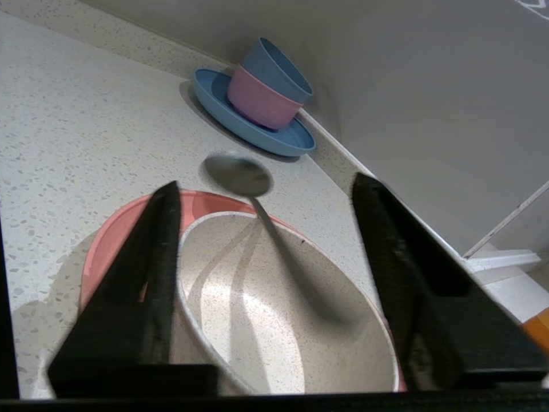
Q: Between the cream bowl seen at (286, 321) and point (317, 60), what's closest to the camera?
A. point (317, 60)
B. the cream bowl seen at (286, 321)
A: B
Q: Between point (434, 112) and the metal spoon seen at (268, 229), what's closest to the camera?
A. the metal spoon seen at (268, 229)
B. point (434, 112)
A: A
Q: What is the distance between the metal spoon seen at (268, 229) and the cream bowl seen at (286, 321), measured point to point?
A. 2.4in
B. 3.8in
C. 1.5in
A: A
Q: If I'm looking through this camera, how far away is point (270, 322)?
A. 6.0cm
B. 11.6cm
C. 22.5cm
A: C
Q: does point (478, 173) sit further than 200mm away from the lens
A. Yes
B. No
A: A
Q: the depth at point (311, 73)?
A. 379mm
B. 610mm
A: B
